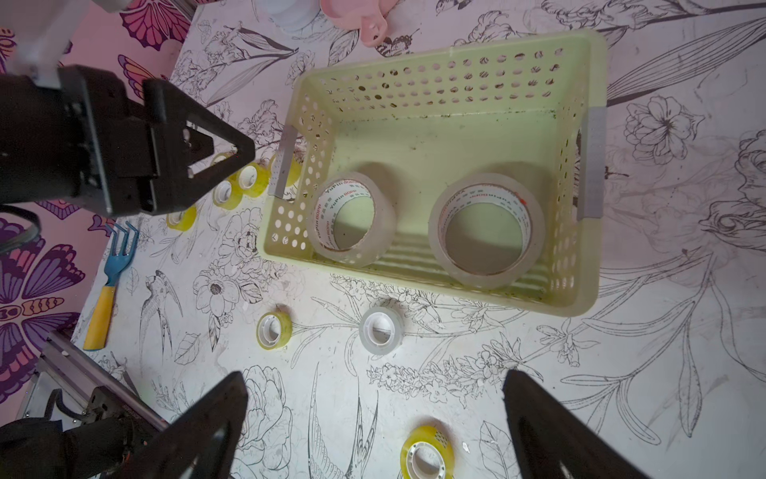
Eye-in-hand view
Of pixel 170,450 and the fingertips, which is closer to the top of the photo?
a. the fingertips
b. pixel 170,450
a
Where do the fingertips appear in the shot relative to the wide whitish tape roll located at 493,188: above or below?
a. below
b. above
a
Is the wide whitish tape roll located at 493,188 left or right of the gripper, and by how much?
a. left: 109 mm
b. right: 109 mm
b
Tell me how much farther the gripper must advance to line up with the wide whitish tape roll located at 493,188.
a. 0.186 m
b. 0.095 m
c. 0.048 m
a
